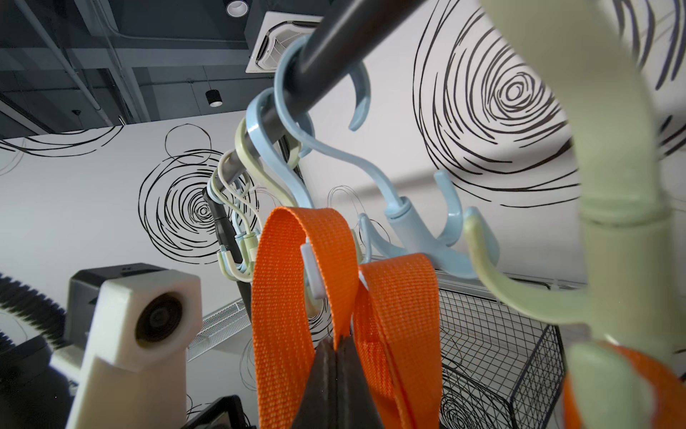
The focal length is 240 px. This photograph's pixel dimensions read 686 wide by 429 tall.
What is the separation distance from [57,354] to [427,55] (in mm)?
474

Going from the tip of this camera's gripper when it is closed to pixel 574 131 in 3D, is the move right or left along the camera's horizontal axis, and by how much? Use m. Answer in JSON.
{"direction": "right", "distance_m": 0.057}

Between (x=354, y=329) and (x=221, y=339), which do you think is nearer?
(x=354, y=329)

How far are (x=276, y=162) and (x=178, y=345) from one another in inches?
3.63

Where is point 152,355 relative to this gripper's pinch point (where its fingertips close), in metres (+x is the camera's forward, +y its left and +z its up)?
(0.005, 0.077, -0.005)

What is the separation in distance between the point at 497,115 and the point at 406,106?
15.5 centimetres

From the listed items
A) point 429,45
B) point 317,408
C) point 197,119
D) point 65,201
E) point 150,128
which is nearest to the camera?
point 317,408

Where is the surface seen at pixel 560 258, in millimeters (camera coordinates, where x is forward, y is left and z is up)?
(325, -306, -57)

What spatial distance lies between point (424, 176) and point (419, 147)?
53 millimetres

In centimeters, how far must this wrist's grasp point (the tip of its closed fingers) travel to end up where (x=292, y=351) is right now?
2.2

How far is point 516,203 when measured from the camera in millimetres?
345

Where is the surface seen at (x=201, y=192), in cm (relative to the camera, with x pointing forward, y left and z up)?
(72.2, 40.5, 5.9)

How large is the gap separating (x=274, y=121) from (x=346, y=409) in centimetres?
11.2

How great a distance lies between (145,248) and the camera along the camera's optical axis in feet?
2.117

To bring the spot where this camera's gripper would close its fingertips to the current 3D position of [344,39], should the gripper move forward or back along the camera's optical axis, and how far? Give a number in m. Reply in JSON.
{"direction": "back", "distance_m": 0.017}

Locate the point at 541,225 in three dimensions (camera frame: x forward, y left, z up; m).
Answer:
(0.329, -0.283, -0.015)

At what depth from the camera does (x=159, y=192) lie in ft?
2.194

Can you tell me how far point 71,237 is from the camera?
57.4 centimetres

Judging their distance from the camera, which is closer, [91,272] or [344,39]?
[344,39]

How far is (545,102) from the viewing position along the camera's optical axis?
0.285 meters

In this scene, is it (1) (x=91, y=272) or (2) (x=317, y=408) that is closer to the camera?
(2) (x=317, y=408)

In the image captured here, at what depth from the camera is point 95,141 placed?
0.605m

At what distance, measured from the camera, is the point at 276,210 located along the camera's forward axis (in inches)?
4.05

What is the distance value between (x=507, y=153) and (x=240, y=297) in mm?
768

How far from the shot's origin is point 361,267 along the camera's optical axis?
0.103 m

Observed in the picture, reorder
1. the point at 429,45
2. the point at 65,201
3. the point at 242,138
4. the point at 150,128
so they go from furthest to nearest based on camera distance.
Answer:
1. the point at 150,128
2. the point at 65,201
3. the point at 429,45
4. the point at 242,138

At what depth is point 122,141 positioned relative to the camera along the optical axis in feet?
2.071
